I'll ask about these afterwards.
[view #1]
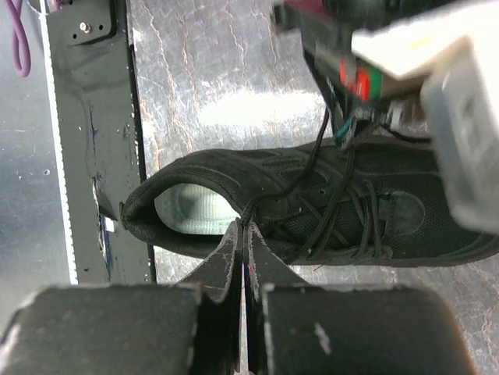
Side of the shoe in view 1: right.
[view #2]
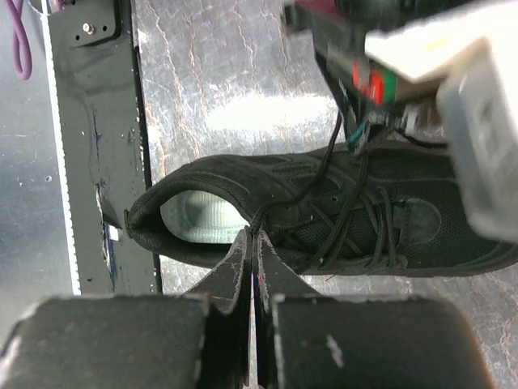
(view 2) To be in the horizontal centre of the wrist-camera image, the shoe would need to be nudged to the left.
